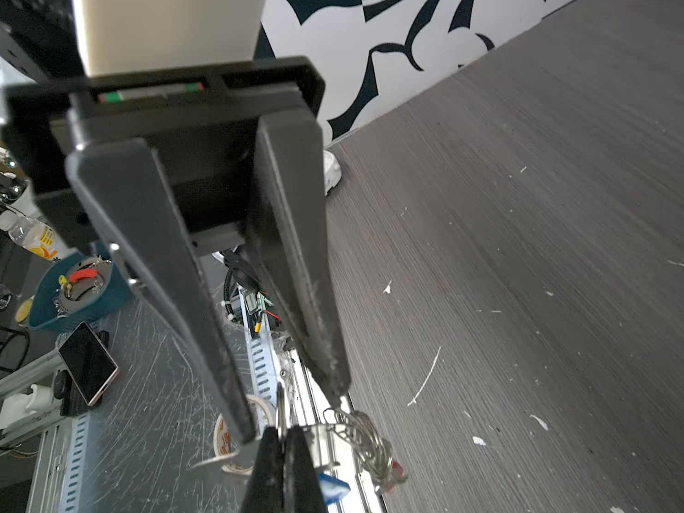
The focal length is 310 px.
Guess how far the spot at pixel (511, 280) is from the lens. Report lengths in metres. Its depth is about 0.43 m.
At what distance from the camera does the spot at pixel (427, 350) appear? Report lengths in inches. 16 in.
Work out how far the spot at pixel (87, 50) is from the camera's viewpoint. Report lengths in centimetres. Somewhere near 8 cm.
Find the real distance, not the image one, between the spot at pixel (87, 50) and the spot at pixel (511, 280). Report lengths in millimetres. Close to 450 mm.
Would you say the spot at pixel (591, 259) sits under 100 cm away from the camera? yep
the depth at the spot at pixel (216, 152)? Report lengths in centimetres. Roughly 10 cm.
